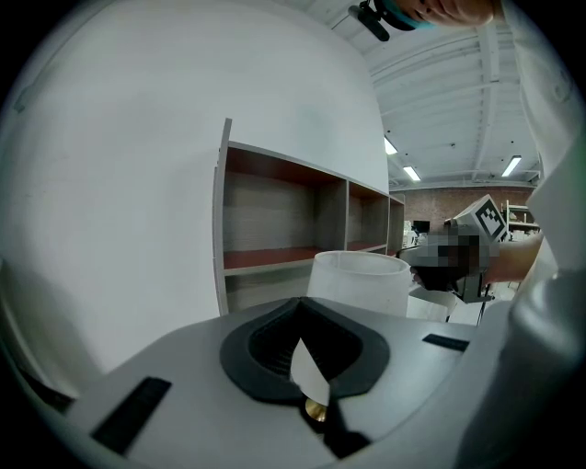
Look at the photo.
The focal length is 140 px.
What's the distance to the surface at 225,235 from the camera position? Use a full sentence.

The distance between the lens and the surface at 225,235 is 0.325 m.

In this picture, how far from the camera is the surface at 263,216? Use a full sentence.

The picture puts the surface at 263,216 at a depth of 0.377 m.

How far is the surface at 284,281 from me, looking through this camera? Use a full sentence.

The z-distance from the camera to the surface at 284,281 is 0.418 m.

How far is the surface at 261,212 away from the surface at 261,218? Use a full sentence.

Measured point to point, the surface at 261,212 and the surface at 261,218 are 0.015 m apart.

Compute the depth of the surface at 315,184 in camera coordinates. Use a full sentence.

Looking through the camera, the surface at 315,184 is about 0.413 m away.

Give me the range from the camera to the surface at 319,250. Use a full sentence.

The surface at 319,250 appears at a camera distance of 0.411 m.

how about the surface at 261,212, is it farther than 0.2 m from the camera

Yes.

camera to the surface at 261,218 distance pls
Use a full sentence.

The distance between the lens and the surface at 261,218 is 0.374 m.

